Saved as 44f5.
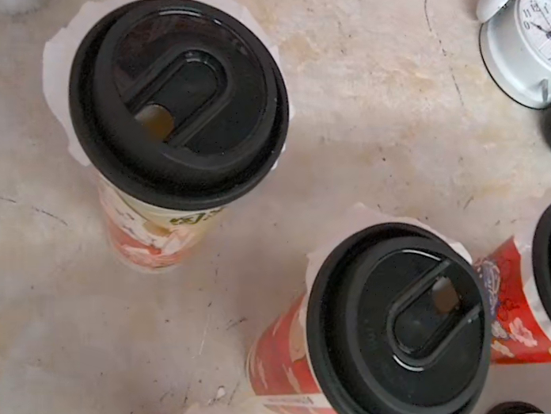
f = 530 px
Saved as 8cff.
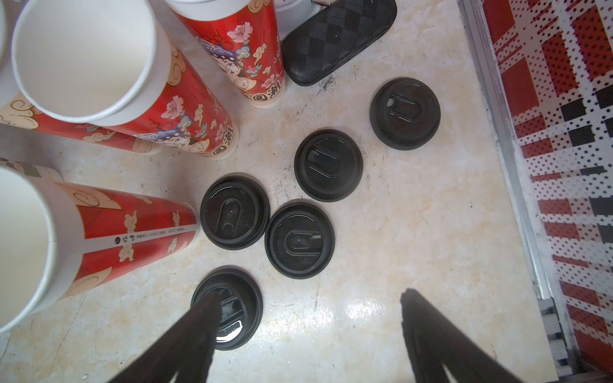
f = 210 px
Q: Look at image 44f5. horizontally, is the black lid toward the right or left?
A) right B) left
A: B
